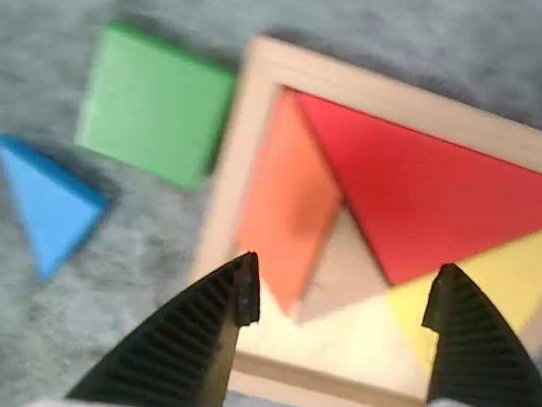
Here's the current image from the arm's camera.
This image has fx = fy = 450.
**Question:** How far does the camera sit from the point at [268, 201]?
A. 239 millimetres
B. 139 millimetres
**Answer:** B.

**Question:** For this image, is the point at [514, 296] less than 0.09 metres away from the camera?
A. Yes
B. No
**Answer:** B.

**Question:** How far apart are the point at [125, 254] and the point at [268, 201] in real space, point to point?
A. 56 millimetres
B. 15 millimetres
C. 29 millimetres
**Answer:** A.

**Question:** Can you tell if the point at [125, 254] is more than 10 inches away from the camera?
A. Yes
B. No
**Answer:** B.

